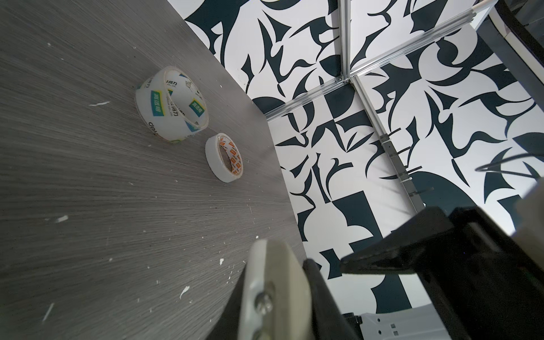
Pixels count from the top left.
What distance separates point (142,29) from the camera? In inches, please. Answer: 12.1 in
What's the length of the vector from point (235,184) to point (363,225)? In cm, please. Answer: 58.0 cm
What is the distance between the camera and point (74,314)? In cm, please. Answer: 13.5 cm
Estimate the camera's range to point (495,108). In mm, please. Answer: 694 mm
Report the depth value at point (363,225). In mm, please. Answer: 755 mm
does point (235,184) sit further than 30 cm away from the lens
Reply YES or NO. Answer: YES
